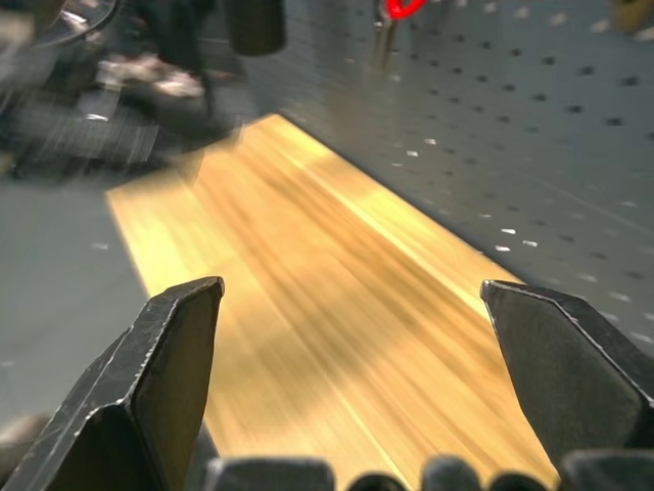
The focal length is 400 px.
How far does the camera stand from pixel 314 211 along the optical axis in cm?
46.7

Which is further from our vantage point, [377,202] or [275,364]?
[377,202]

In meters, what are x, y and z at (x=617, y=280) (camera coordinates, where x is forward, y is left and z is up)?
(0.285, -0.210, -0.026)

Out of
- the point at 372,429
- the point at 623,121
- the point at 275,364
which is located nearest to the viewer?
the point at 623,121

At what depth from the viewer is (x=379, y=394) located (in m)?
0.305

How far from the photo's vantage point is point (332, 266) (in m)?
0.403

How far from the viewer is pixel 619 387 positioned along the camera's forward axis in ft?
0.200

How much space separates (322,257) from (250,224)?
10.4 centimetres

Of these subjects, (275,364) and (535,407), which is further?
(275,364)

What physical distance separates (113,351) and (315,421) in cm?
25.9

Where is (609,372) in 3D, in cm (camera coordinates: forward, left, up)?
(6.3, -4.5, -2.0)

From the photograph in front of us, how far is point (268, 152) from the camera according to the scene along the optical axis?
576mm

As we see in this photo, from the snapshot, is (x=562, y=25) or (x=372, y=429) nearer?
(x=562, y=25)

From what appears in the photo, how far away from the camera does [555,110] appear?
26.3 cm

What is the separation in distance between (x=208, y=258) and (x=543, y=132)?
0.330 meters

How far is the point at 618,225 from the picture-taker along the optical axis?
265 millimetres

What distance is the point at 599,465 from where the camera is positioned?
5.0 centimetres

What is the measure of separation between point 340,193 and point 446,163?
142mm

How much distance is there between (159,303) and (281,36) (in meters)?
0.387

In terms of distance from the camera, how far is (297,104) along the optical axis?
0.586m

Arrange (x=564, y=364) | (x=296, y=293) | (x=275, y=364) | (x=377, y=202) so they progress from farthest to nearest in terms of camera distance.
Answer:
1. (x=377, y=202)
2. (x=296, y=293)
3. (x=275, y=364)
4. (x=564, y=364)

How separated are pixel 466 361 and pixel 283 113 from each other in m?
0.479

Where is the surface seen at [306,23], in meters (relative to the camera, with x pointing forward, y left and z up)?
(0.459, 0.020, 0.253)
